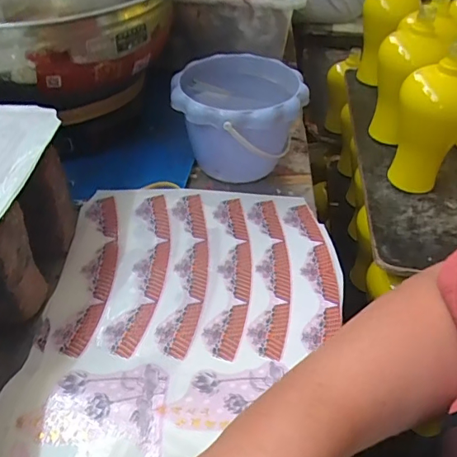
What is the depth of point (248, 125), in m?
0.527
